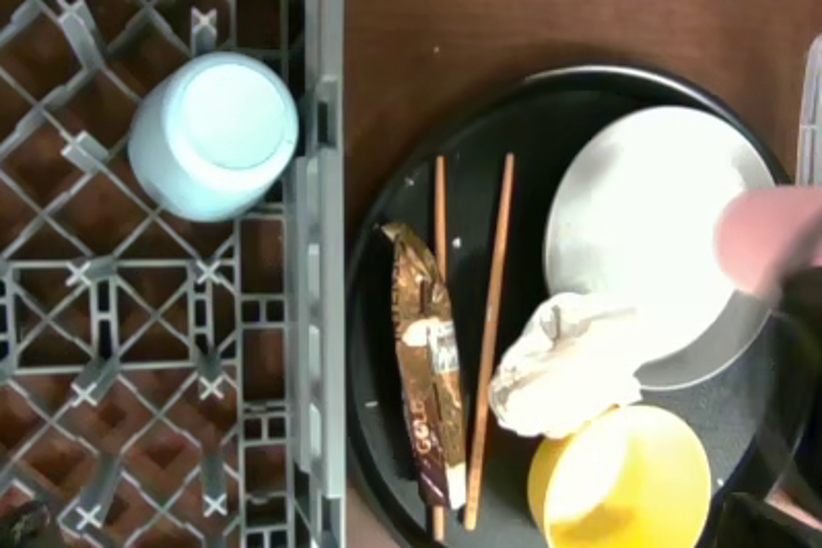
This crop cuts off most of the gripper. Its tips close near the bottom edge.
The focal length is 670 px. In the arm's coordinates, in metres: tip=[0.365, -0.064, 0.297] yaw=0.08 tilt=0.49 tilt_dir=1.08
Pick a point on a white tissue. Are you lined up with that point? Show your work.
White tissue: pixel (565, 375)
Spot straight below the gripper: (249, 333)
Gap right in the picture ≈ 0.178 m
Gap up in the picture ≈ -0.025 m
Picture right, in the arm's axes = (cos(yaw), sin(yaw)) = (cos(0.08), sin(0.08)) = (0.997, 0.080)
Picture up, in the arm's axes = (-sin(yaw), cos(yaw)) = (-0.080, 0.997)
Move = gap right × picture right + gap up × picture up = 0.178 × (0.997, 0.080) + (-0.025) × (-0.080, 0.997) = (0.179, -0.011) m
New position = tip + move = (0.365, -0.064) + (0.179, -0.011) = (0.544, -0.075) m
Length of the move = √(0.179² + (-0.011)²) = 0.179 m
Lined up (within 0.02 m)? 0.179 ≥ 0.02, so no
